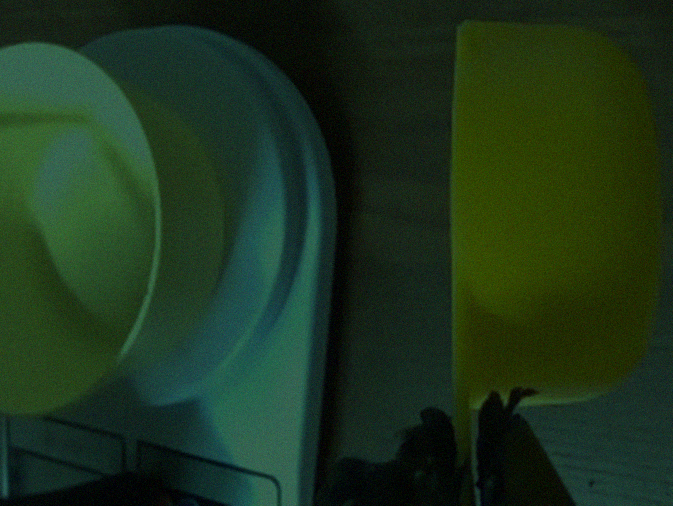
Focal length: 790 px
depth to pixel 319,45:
30.7 cm.
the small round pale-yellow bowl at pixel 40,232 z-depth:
31.8 cm.
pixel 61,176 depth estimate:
30.8 cm.
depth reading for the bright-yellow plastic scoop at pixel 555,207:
9.8 cm.
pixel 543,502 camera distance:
7.2 cm.
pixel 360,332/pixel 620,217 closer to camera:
Pixel 620,217.
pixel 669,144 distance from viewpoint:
23.9 cm.
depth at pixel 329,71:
30.4 cm.
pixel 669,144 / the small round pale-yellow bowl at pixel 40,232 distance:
23.3 cm.
